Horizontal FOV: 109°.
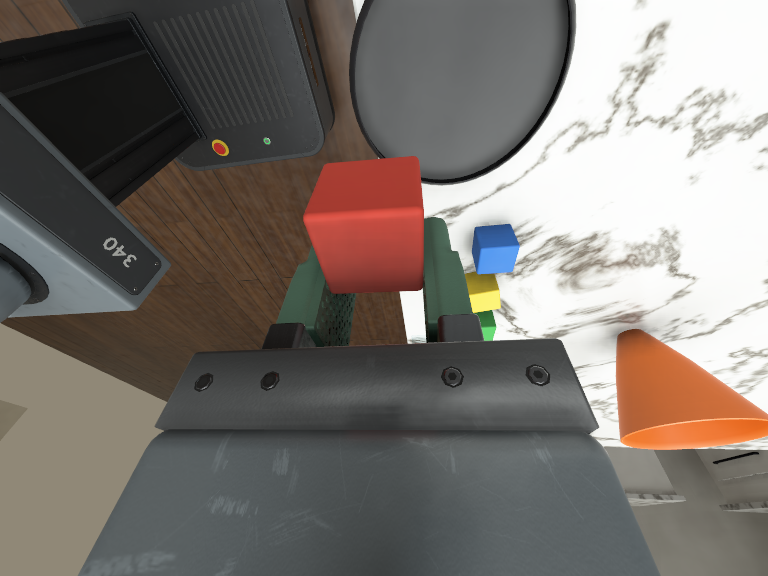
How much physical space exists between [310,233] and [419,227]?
0.03 m

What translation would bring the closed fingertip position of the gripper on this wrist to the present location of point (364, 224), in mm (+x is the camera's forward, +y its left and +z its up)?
(-54, 6, 2)

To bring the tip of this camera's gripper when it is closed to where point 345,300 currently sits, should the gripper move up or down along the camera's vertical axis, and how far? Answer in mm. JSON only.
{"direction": "down", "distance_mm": 21}

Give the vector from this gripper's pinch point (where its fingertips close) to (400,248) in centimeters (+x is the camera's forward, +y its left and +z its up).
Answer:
(-4.8, -0.5, -0.4)

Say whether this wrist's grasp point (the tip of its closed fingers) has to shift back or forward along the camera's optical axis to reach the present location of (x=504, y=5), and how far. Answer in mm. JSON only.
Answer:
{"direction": "forward", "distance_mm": 24}

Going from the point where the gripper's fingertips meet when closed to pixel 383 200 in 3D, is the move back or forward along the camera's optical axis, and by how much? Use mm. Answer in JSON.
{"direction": "back", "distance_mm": 53}

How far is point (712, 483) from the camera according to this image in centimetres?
240.2

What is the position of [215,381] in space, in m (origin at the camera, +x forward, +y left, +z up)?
(0.069, 0.042, -0.023)

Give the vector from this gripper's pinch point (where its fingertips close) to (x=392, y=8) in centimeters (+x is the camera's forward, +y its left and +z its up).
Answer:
(2.7, -0.4, 14.4)

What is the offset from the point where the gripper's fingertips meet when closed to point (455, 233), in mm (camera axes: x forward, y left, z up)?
(146, -71, 39)

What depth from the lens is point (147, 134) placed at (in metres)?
0.65

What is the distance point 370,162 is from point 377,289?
0.04 m

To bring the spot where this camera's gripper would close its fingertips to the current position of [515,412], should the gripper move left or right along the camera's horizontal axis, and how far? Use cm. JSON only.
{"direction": "right", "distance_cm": 2.6}

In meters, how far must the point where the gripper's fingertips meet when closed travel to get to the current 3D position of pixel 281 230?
1.39

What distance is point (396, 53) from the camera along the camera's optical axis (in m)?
0.17

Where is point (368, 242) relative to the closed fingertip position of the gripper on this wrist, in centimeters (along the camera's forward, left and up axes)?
(-4.9, 0.5, -0.2)

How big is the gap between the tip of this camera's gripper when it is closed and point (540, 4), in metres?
0.17

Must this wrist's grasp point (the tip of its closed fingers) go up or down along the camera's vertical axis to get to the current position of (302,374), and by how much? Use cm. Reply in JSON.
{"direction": "down", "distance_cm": 3.6}

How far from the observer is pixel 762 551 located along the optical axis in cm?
211.5

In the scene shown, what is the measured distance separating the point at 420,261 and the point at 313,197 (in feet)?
0.12
